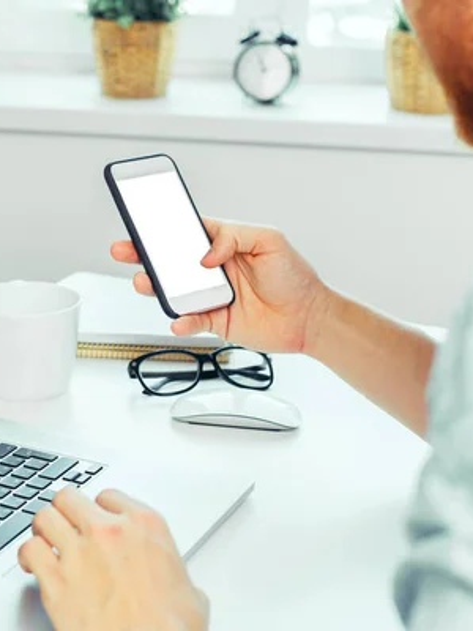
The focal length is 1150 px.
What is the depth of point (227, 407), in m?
0.992
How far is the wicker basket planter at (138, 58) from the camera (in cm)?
168.8
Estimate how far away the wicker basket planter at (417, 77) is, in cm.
162.8
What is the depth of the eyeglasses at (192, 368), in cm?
111.2
